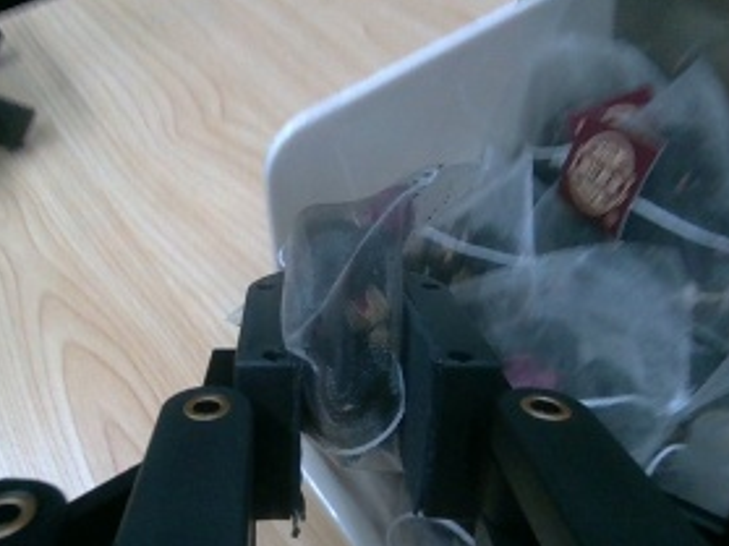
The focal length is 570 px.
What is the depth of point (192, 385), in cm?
20.2
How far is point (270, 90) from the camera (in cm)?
30.4
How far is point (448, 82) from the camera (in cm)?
12.0
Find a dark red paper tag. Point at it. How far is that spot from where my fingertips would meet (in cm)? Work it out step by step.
Where the fingertips would meet: pixel (331, 327), depth ≈ 11.2 cm
Dark red paper tag: pixel (612, 155), depth ≈ 11.0 cm
Ahead = object depth − fingertip depth = 11.0 − 11.2 = -0.2 cm
Right of the fingertips ≈ 5.5 cm
Down from the fingertips ≈ -3.4 cm
Straight-line distance = √(ahead² + right² + down²) = √((-0.2)² + 5.5² + (-3.4)²) = 6.5 cm
